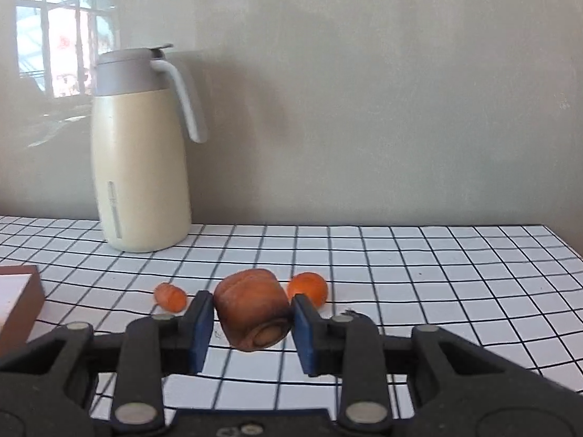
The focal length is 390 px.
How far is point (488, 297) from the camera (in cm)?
38.7
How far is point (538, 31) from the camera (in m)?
0.47
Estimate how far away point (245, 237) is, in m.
0.58
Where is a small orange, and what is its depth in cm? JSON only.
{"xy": [307, 282], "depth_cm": 39.0}
